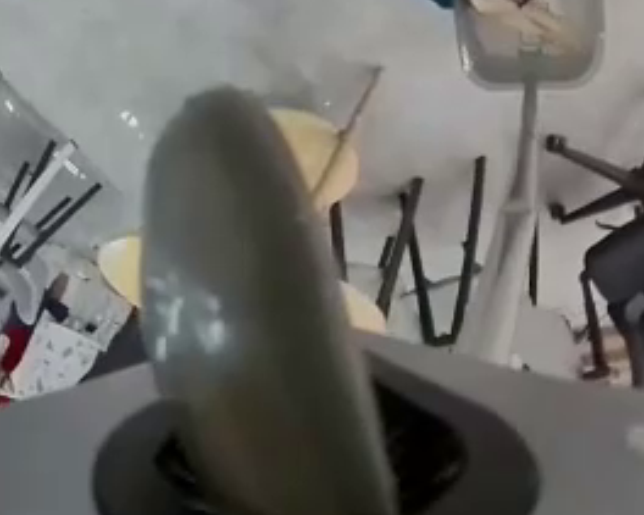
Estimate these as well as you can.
**Question:** camera to the spot at [347, 157] distance pls
Use metres. Return JSON.
**Answer:** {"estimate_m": 0.91}

**Question:** How far is the spot at [425, 133] from me, looking through this camera, in metres? Return JSON.
**Answer:** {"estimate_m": 1.14}

**Question:** From the camera's point of view, how much farther is the spot at [101, 308] than the spot at [389, 247], in metres? Return JSON.
**Answer:** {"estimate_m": 1.84}

**Question:** I want to know how far the spot at [62, 162] is from the camera. Use metres. Return JSON.
**Answer:** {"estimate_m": 1.44}

**Question:** What's the camera's distance to the spot at [415, 269], in metres? Return JSON.
**Answer:** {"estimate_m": 1.22}

